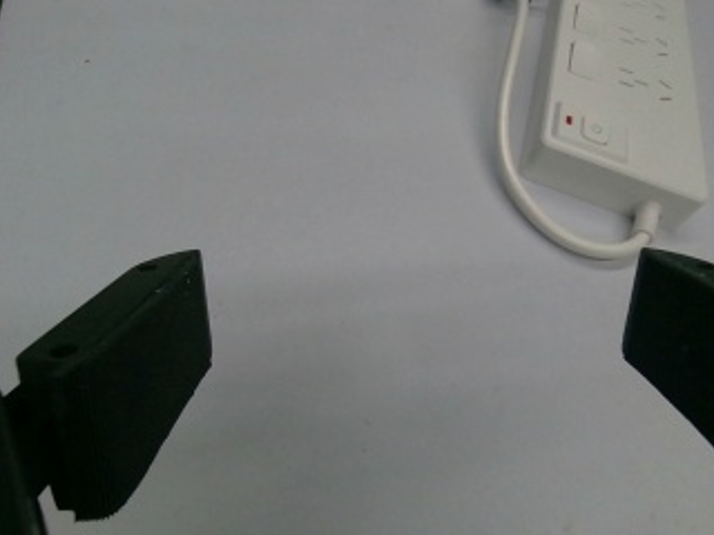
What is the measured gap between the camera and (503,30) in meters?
0.310

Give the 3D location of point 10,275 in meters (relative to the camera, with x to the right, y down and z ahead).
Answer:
(-0.122, 0.003, 0.177)

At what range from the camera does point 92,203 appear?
198mm

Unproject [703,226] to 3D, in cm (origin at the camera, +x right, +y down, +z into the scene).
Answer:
(18.3, -2.2, 24.3)

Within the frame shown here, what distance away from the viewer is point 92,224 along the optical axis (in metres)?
0.193

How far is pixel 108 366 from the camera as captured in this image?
0.067 metres

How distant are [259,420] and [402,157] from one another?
13.9 cm

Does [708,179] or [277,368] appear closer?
[277,368]

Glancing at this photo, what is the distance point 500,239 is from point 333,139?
3.66 inches

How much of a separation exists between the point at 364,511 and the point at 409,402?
0.128 feet

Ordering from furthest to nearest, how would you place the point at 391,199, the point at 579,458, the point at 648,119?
the point at 648,119
the point at 391,199
the point at 579,458

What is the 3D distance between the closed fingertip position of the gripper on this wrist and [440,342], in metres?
0.080

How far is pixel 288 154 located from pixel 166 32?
0.337ft

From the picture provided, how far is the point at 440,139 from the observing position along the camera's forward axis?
0.810ft

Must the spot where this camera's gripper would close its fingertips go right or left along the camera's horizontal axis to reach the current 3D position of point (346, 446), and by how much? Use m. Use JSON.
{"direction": "left", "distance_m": 0.020}

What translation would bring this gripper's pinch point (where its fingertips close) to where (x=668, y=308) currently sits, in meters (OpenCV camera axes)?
(0.041, 0.000, -0.027)

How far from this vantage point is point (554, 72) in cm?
25.2

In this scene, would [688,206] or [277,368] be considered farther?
[688,206]

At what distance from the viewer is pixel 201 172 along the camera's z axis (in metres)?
0.214

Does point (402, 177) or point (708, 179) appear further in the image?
point (708, 179)

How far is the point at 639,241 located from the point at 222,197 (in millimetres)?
189

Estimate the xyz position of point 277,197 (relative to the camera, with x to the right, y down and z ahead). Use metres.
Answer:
(-0.034, -0.030, 0.213)

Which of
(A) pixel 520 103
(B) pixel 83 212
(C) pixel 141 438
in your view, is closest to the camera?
(C) pixel 141 438

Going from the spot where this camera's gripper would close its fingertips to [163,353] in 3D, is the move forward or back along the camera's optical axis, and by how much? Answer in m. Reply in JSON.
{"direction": "back", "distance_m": 0.033}

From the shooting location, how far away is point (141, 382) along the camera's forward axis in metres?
0.074

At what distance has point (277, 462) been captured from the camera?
15.8 centimetres

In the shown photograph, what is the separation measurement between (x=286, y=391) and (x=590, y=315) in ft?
0.434
